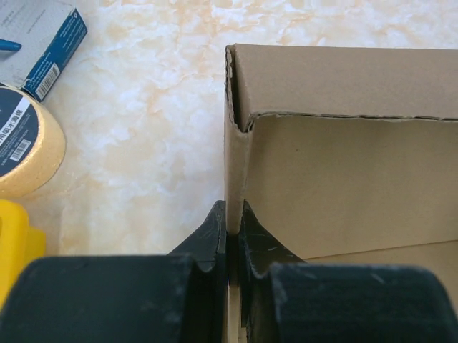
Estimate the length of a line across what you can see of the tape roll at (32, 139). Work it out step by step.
Actual size ≈ 8.5 cm
Edges: (32, 99), (32, 191)
Size in the image = 191 - 99 = 92 px
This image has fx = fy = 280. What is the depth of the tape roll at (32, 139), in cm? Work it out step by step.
Distance = focal length * actual size / size in the image = 280 * 8.5 / 92 = 25.9 cm
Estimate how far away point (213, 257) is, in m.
0.076
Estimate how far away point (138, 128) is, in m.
0.292
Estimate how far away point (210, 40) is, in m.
0.336
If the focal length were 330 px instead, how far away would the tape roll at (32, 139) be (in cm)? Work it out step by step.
Distance = focal length * actual size / size in the image = 330 * 8.5 / 92 = 30.5 cm
